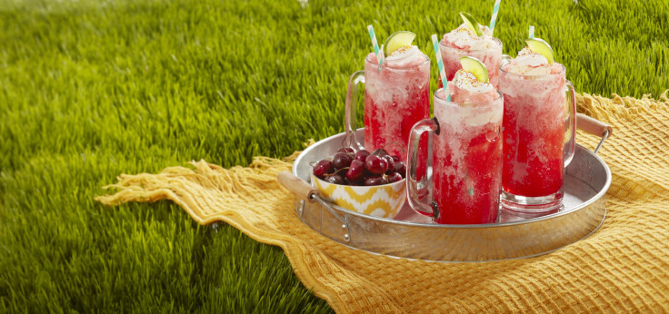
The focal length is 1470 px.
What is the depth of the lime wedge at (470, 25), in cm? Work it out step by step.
Edges: (462, 11), (480, 35)
Real size ≈ 3.7 cm
Size in the image = sqrt((480 - 462)^2 + (35 - 11)^2) = 30 px
Depth = focal length * real size / size in the image = 1470 * 3.7 / 30 = 181.3 cm
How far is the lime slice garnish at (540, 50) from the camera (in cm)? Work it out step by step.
Edges: (525, 40), (554, 60)
Real size ≈ 4.2 cm
Size in the image = sqrt((554 - 525)^2 + (60 - 40)^2) = 35 px
Depth = focal length * real size / size in the image = 1470 * 4.2 / 35 = 176.4 cm
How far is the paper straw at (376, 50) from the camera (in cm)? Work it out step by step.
Edges: (368, 25), (380, 69)
Real size ≈ 5.8 cm
Size in the image = sqrt((380 - 368)^2 + (69 - 25)^2) = 46 px
Depth = focal length * real size / size in the image = 1470 * 5.8 / 46 = 185.3 cm
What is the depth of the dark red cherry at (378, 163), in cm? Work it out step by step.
Edges: (365, 164), (388, 164)
Real size ≈ 2.8 cm
Size in the image = 388 - 365 = 23 px
Depth = focal length * real size / size in the image = 1470 * 2.8 / 23 = 179.0 cm
